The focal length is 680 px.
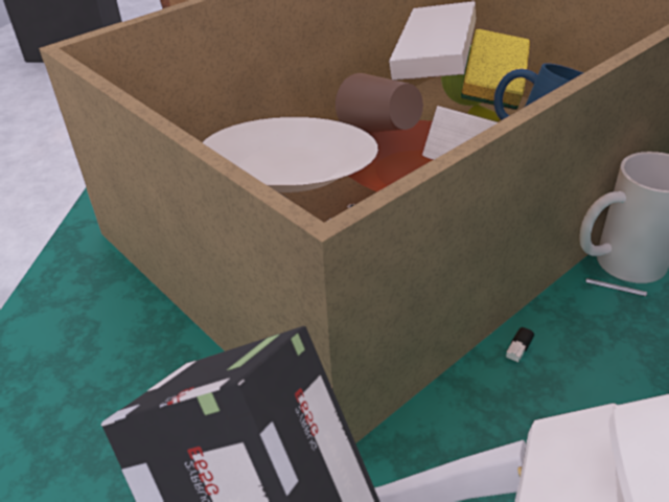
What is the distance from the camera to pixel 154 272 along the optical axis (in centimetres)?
68.1

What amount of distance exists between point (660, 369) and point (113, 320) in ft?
1.657

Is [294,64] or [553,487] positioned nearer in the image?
[553,487]

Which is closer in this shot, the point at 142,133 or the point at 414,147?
the point at 142,133

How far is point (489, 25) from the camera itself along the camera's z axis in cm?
95.6

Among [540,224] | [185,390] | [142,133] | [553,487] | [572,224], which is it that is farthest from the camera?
[572,224]

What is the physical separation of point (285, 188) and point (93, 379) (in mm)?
243

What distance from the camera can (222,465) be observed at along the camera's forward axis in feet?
0.880

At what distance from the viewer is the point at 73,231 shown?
2.541ft

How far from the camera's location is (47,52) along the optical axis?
2.031ft

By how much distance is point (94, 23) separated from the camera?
8.216 feet

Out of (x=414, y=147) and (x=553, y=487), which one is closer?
(x=553, y=487)

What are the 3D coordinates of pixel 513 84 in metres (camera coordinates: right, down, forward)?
(0.205, -0.191, 0.773)

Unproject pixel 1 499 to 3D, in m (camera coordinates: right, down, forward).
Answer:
(-0.255, 0.190, 0.518)

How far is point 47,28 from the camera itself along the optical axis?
2.540 metres

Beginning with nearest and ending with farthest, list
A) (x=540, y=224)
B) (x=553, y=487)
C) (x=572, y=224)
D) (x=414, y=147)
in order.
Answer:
(x=553, y=487)
(x=540, y=224)
(x=572, y=224)
(x=414, y=147)

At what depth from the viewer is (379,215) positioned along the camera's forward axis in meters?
0.419

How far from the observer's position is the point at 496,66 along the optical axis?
79.0 centimetres

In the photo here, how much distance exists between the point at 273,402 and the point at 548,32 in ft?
2.534

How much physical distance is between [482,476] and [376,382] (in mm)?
212

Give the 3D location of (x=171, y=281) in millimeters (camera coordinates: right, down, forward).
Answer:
(-156, 30, 650)

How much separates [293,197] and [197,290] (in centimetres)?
23.4

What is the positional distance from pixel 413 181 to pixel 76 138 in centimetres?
39.1
